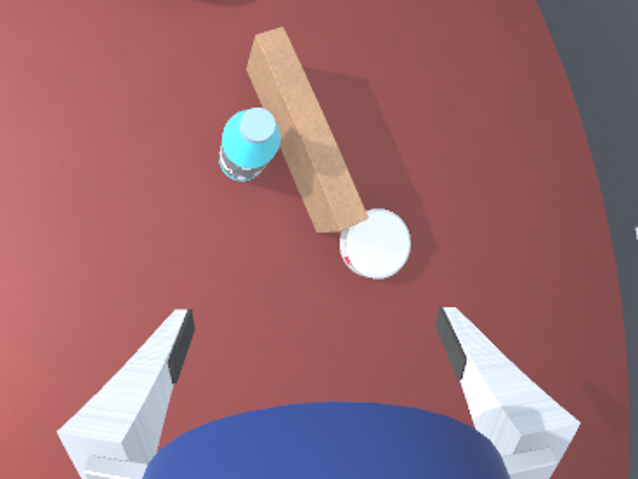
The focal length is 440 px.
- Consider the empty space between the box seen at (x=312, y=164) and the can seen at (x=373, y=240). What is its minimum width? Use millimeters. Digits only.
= 6
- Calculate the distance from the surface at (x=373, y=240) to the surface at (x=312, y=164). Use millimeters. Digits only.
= 136
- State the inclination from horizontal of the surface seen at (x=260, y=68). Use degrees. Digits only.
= 89
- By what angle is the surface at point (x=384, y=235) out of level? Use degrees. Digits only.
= 0
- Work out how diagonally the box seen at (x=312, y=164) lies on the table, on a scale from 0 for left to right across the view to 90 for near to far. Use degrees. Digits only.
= 66
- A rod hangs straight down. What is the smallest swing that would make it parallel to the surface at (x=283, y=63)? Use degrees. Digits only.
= 90
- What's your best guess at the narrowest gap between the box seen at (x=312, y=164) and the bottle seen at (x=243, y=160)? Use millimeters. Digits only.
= 21
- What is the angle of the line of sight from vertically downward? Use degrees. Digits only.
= 15
